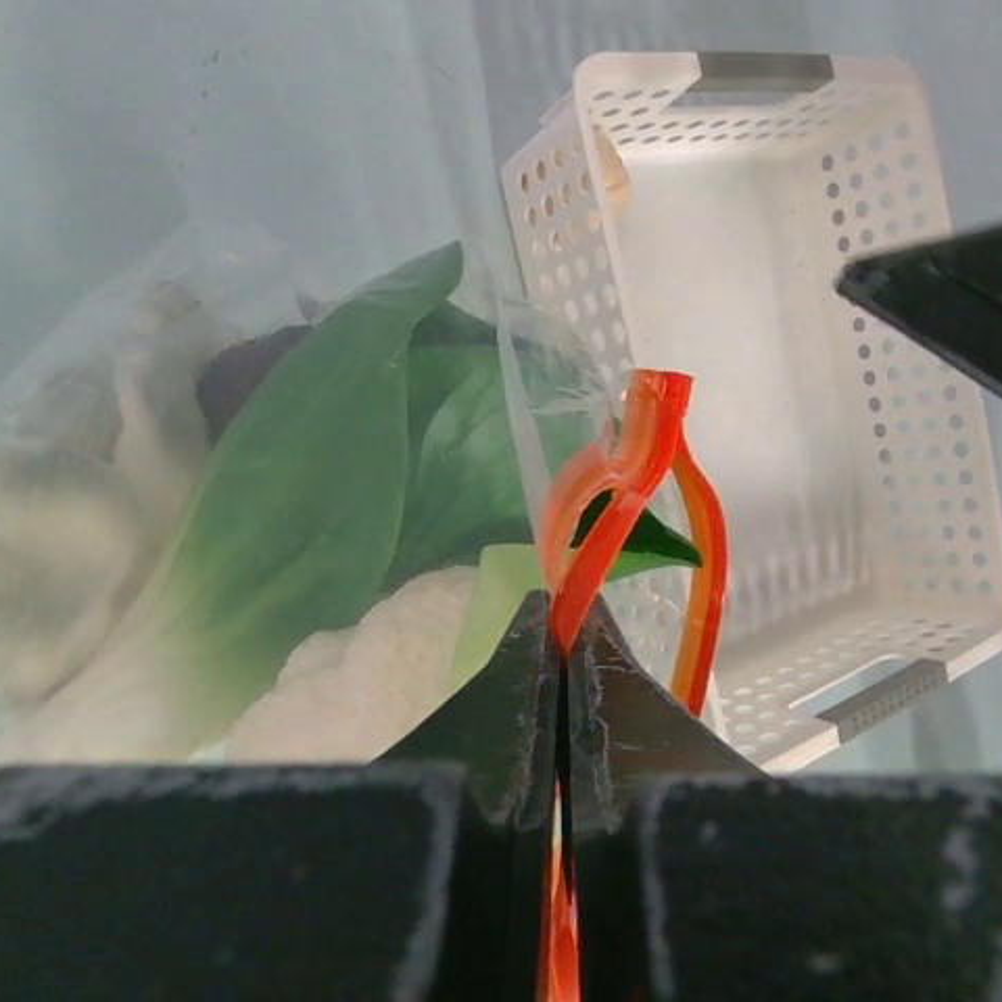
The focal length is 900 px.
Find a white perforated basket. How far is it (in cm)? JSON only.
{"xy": [717, 172], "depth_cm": 47.0}
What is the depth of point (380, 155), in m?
0.377
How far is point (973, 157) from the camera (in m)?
0.599
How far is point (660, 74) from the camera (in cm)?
35.1
